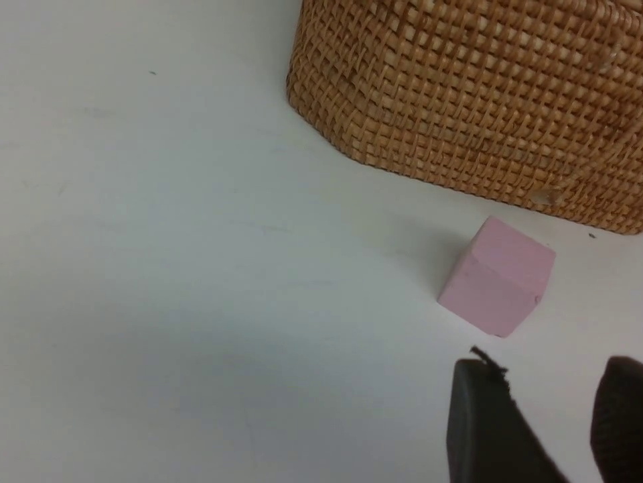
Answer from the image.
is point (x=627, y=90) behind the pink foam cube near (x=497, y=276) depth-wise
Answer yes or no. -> yes
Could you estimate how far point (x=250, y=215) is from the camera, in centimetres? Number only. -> 27.7
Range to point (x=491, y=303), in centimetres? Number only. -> 26.2
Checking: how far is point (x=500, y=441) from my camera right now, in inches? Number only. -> 3.3
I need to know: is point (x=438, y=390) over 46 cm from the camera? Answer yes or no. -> no
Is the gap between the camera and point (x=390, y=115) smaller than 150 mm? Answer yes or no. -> no
